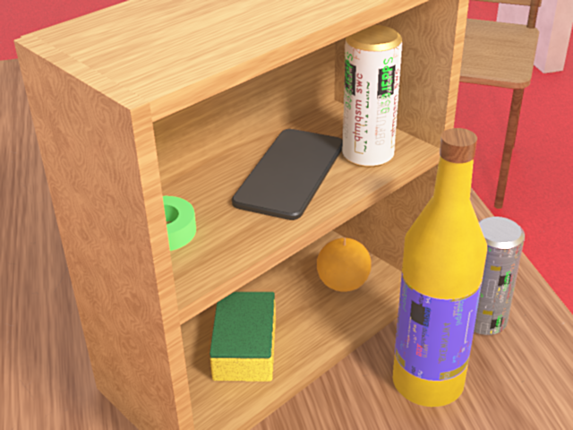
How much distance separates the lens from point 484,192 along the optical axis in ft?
8.73

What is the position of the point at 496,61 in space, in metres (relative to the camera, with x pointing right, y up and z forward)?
(0.635, 0.464, 2.414)

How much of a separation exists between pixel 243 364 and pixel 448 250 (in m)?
0.25

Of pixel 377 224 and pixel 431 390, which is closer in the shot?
pixel 431 390

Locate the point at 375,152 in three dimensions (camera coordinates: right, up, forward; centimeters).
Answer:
(8.9, 6.2, 79.8)

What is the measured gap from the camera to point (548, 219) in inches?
99.73

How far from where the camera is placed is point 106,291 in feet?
2.31

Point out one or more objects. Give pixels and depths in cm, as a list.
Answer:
- can [498, 273]: 84.6 cm
- bottle [440, 282]: 72.5 cm

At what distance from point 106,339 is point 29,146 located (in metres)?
0.59

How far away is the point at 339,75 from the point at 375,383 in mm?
343

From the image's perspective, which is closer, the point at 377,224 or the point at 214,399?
the point at 214,399

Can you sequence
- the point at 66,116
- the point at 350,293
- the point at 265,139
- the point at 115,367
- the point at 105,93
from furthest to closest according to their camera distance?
1. the point at 350,293
2. the point at 265,139
3. the point at 115,367
4. the point at 66,116
5. the point at 105,93

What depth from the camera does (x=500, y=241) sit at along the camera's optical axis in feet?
2.72

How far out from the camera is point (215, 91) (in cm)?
57.2

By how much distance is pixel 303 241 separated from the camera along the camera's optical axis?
2.395ft

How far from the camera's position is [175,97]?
0.55 m

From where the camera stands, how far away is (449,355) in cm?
78.1

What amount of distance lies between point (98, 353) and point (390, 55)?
1.336 feet
